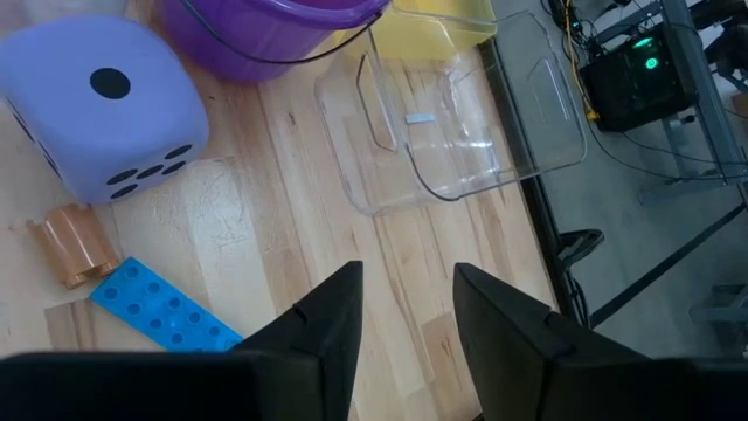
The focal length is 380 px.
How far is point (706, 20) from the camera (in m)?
2.375
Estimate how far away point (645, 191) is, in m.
2.775
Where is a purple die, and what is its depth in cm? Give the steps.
Position in the image: (101, 105)
Edge pixels: (35, 141), (170, 51)
Size in pixels = sqrt((170 - 35)^2 + (141 - 51)^2) = 162 px
Physical size: about 8.1 cm
Depth = focal length * physical size / size in pixels = 380 * 8.1 / 162 = 19.0 cm
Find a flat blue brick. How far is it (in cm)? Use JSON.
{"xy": [164, 306], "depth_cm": 24.5}
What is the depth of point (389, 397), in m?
0.334
